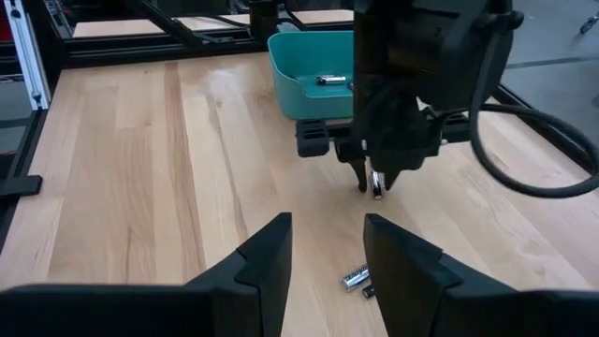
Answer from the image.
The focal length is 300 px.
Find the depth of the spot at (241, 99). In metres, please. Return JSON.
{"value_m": 0.484}

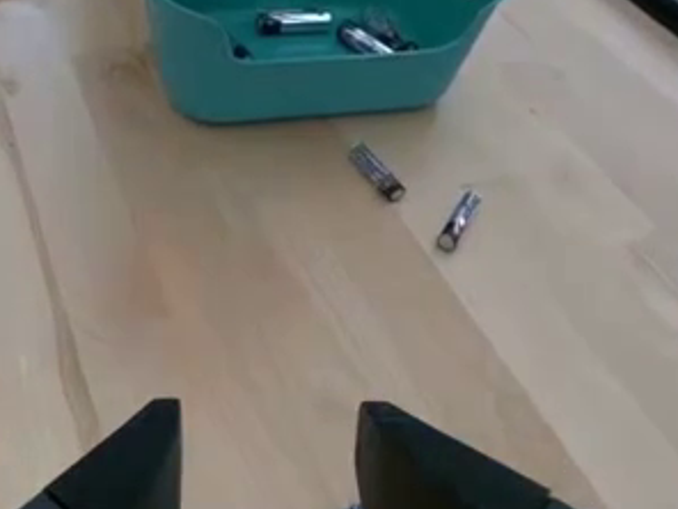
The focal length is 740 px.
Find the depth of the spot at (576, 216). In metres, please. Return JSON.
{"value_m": 0.445}

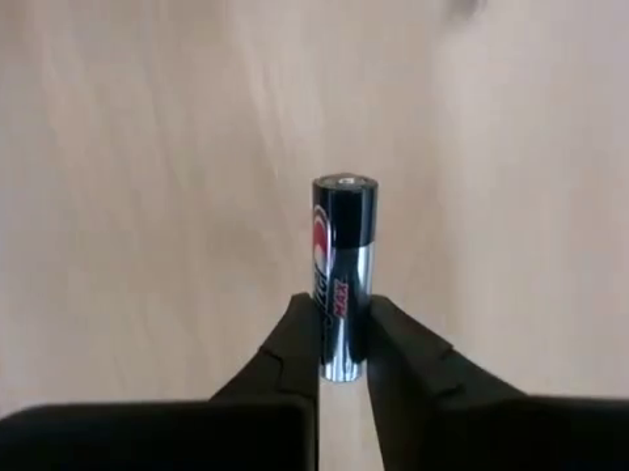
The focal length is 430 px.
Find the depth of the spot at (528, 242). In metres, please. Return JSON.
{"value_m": 0.158}

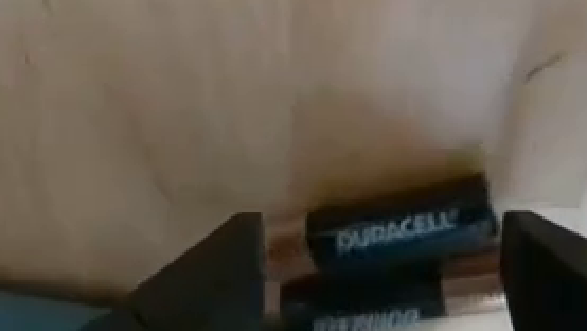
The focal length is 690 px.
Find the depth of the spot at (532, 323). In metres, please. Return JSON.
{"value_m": 0.092}

